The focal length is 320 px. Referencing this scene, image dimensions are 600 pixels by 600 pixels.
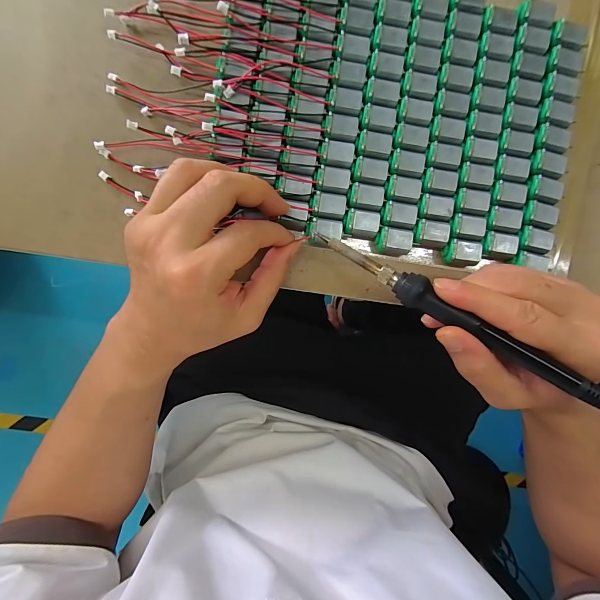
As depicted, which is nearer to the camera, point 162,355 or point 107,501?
point 162,355

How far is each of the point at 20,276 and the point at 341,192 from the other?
117.2cm

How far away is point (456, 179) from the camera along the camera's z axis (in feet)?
0.802

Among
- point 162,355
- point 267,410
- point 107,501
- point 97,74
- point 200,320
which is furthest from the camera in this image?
point 267,410

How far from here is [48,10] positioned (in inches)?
9.29

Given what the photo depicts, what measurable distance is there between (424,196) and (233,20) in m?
0.188

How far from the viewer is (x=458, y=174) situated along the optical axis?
0.803 ft

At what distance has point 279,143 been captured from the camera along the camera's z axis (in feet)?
0.780

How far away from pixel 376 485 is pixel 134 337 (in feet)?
0.815

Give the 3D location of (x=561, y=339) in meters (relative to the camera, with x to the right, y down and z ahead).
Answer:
(0.144, 0.022, 0.178)

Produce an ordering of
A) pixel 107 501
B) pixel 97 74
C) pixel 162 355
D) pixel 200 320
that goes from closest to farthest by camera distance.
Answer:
pixel 200 320
pixel 162 355
pixel 97 74
pixel 107 501

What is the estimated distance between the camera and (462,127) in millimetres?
244

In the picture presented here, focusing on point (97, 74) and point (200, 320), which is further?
point (97, 74)

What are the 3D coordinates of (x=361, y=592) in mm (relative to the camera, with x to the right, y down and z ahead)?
(42, 201, 222)

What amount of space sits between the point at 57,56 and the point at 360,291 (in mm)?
285

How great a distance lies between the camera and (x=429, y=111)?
9.57 inches

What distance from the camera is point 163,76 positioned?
246 mm

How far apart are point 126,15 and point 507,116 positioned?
29.3cm

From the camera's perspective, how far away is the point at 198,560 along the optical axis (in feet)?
0.738

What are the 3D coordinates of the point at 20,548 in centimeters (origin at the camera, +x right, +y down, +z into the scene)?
(-20.8, 18.5, 24.0)

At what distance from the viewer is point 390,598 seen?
21.8 centimetres

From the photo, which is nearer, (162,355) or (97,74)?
(162,355)

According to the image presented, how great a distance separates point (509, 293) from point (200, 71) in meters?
0.261
